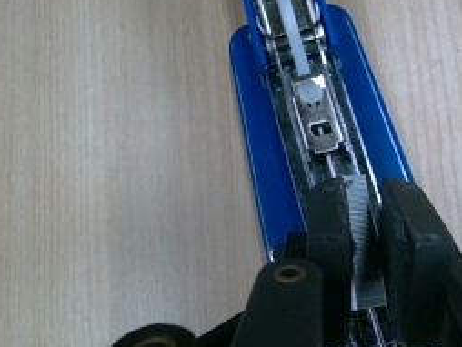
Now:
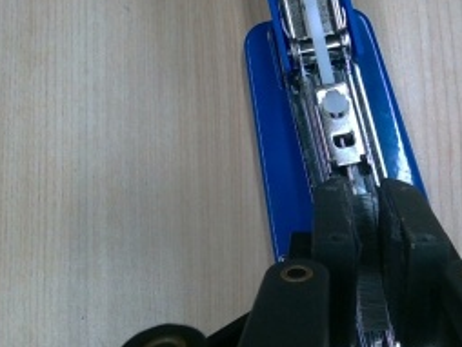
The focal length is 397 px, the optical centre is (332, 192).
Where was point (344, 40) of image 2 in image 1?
[318, 33]
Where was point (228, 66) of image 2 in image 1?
[216, 71]
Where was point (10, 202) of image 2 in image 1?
[19, 212]
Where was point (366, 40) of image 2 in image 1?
[344, 33]
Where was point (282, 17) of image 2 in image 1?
[257, 15]
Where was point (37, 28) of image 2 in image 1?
[41, 50]
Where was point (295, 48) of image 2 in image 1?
[271, 44]
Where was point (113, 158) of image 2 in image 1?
[112, 166]
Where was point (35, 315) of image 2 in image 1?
[43, 318]
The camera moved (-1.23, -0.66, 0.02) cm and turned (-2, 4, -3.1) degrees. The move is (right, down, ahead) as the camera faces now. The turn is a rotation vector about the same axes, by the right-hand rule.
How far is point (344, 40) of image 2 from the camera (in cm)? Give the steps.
Match in image 1: (318, 33)
Lens distortion: small
Without the rotation = (318, 33) rotated by (2, -4, 3.1) degrees = (299, 15)
Disparity in x = 299 - 344 = -45 px
Pixels from centre = 299 - 332 = -33 px
Depth = (focal length × move right - pixels from centre × move ahead) / disparity = (397 × (-1.23) - (-33) × 0.02) / (-45) = (-488.31 - (-0.66)) / (-45) = -487.65 / (-45) = 10.8 cm
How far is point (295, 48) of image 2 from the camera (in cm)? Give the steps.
Match in image 1: (271, 44)
Lens distortion: small
Without the rotation = (271, 44) rotated by (2, -4, 3.1) degrees = (250, 22)
Disparity in x = 250 - 295 = -45 px
Pixels from centre = 250 - 332 = -82 px
Depth = (focal length × move right - pixels from centre × move ahead) / disparity = (397 × (-1.23) - (-82) × 0.02) / (-45) = (-488.31 - (-1.64)) / (-45) = -486.67 / (-45) = 10.8 cm
